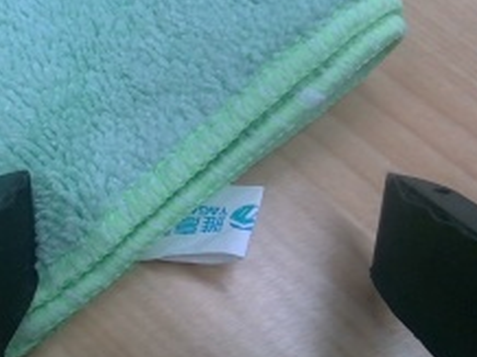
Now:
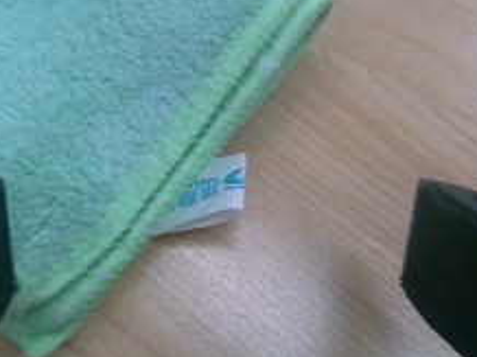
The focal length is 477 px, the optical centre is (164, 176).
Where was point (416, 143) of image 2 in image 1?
out of view
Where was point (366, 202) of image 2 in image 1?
out of view
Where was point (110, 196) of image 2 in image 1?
moved
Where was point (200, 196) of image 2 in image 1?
moved
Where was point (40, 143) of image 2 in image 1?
moved
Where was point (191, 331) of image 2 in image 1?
out of view
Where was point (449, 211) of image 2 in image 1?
on the gripper
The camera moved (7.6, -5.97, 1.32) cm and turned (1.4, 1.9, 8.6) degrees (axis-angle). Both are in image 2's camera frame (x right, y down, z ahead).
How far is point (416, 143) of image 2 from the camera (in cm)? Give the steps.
Same point in image 1: out of view, so can't triangulate
Depth by eye ≈ 13.2 cm
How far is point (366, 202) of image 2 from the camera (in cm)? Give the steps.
Same point in image 1: out of view, so can't triangulate
Depth by eye ≈ 12.5 cm
